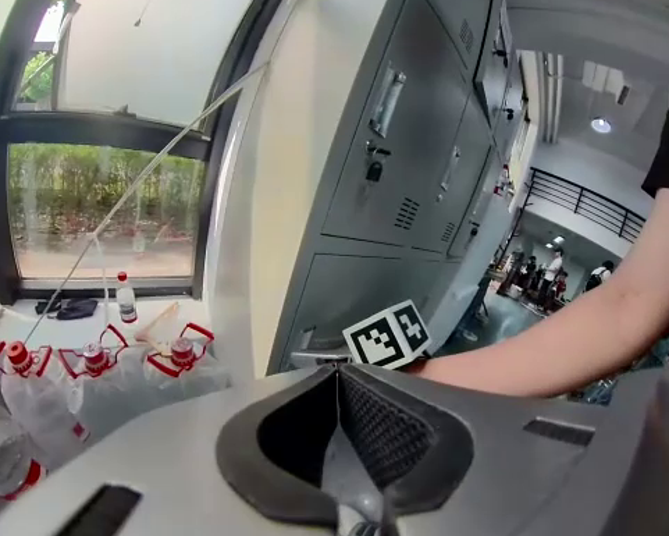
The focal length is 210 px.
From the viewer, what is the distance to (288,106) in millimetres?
332

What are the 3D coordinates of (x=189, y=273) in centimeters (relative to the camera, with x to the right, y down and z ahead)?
(-71.0, 2.9, 90.8)

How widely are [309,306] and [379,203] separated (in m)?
0.219

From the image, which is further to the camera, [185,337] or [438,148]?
[185,337]

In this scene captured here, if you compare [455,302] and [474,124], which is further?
[455,302]

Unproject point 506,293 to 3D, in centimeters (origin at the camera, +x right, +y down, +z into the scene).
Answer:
(410.3, 60.8, 419.9)

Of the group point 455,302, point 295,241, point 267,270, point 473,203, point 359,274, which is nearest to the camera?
point 295,241

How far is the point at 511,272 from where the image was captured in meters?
4.150

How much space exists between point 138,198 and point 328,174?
87.6 centimetres

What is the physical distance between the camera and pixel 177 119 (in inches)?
22.88

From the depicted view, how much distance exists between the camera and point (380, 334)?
0.234 meters

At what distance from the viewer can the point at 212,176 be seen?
731 mm

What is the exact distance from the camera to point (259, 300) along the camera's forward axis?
39.5 centimetres

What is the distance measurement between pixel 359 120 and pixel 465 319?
2112 mm

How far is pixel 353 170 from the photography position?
0.934ft

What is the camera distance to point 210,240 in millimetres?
792

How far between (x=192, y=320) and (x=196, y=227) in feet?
1.338

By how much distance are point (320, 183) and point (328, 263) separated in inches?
5.24

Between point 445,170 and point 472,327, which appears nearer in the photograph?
point 445,170

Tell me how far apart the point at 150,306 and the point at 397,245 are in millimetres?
1020

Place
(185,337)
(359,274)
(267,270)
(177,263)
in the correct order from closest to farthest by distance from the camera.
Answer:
1. (267,270)
2. (359,274)
3. (185,337)
4. (177,263)

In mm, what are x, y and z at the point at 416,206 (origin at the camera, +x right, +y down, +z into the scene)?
(181, -135, 437)

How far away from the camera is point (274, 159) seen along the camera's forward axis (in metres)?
0.358
